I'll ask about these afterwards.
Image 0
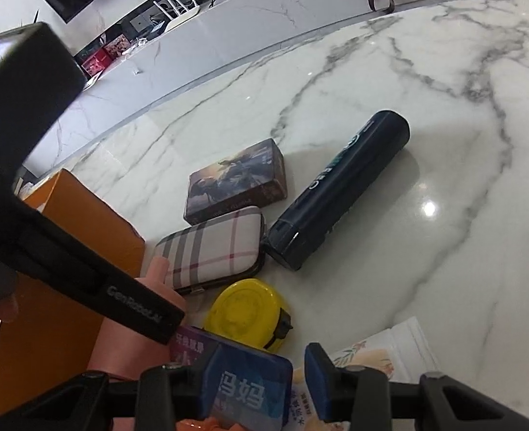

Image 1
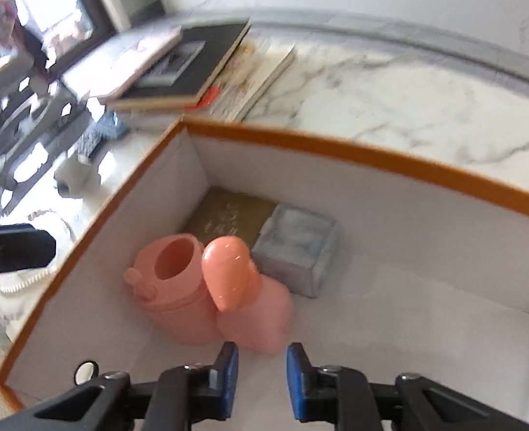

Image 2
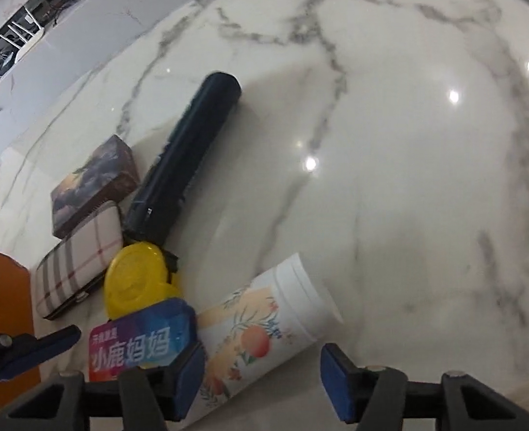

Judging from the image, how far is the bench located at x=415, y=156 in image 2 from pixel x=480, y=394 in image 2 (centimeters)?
They're about 16.1 cm apart.
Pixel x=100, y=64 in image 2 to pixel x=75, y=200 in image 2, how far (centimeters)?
They're about 29.0 cm apart.
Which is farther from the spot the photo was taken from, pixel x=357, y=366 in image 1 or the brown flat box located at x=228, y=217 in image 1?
The brown flat box located at x=228, y=217 in image 1 is more distant.
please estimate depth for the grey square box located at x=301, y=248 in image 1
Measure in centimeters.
Looks like 24.3 cm.
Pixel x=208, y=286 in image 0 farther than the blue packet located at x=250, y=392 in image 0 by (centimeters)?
My estimate is 9.1 cm.
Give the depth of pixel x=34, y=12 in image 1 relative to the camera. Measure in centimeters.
Maybe 194.9 cm.
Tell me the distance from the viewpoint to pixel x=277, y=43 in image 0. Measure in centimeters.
Roughly 158.1 cm from the viewpoint.
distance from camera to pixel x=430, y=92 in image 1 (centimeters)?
Estimated at 40.0 cm.
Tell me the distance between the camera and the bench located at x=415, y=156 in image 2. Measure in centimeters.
Depth: 20.2 cm.
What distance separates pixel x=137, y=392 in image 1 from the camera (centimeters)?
About 8.1 cm.
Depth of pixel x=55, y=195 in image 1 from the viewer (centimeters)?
Maybe 43.0 cm.
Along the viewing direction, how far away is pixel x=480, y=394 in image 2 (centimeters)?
Looks like 6.6 cm.
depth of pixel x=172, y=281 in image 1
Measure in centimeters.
Estimated at 21.3 cm.
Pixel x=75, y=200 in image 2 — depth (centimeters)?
27.7 cm from the camera.
